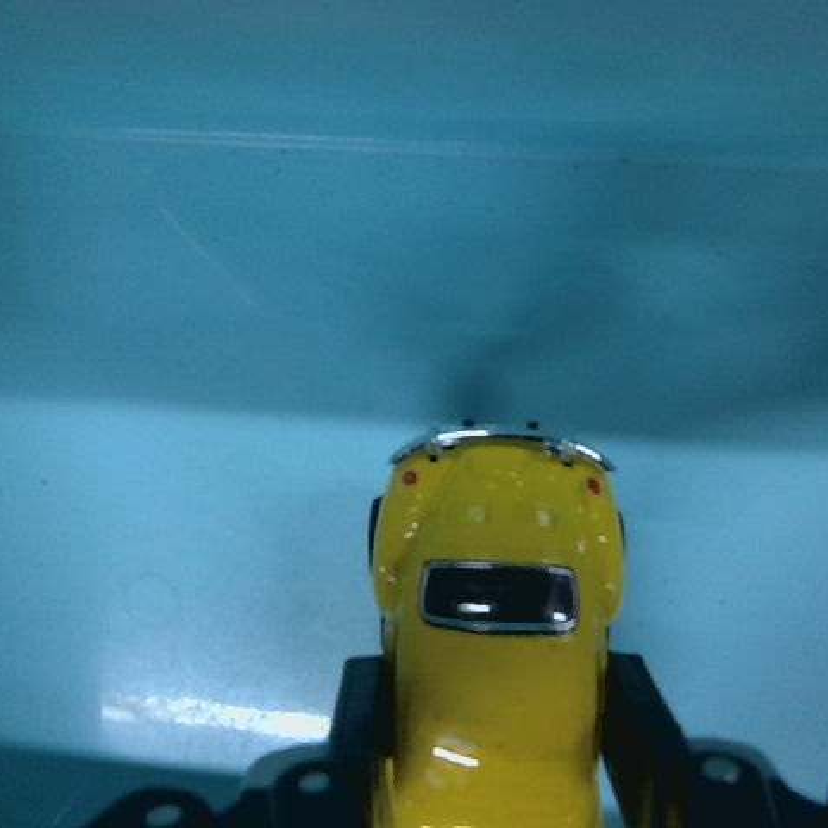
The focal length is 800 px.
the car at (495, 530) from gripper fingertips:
0.044m
